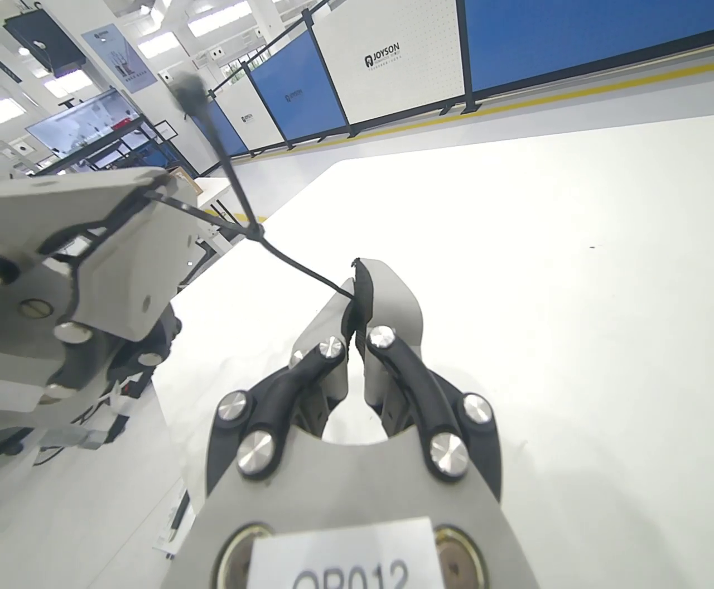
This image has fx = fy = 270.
Which one's nearer, point x=626, y=63 or point x=181, y=342?
point x=181, y=342
How far away does point x=151, y=106 sit from the point where this was shot?
3.80 metres
Tell me how far into the scene point x=609, y=265 sits, measured from the camera.
0.21 metres
Let me know the depth of point x=249, y=161.
3.81 metres
how far point x=567, y=18 from point x=609, y=265
2.12 metres
Tell me the distance from the viewpoint to point x=567, y=18.
1.41 metres
